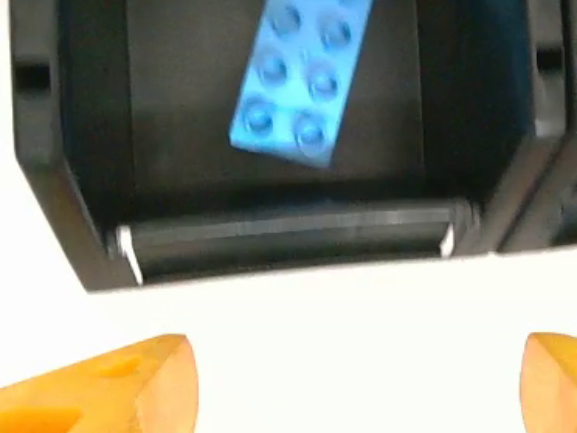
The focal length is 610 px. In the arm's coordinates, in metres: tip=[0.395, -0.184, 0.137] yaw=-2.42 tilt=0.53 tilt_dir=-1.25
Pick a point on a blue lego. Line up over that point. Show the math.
Blue lego: pixel (304, 51)
Going straight down, the gripper lands at: (291, 270)
Gap right in the picture ≈ 0.006 m
Gap up in the picture ≈ 0.066 m
Picture right, in the arm's axes = (cos(yaw), sin(yaw)) = (cos(-2.42), sin(-2.42)) = (-0.751, -0.661)
Picture up, in the arm's axes = (-sin(yaw), cos(yaw)) = (0.661, -0.751)
Move = gap right × picture right + gap up × picture up = 0.006 × (-0.751, -0.661) + 0.066 × (0.661, -0.751) = (0.039, -0.054) m
Target = tip + move = (0.395, -0.184) + (0.039, -0.054) = (0.434, -0.238) m
Length of the move = √(0.039² + (-0.054)²) = 0.067 m
Lined up before moving (within 0.02 m)? 0.067 ≥ 0.02, so no
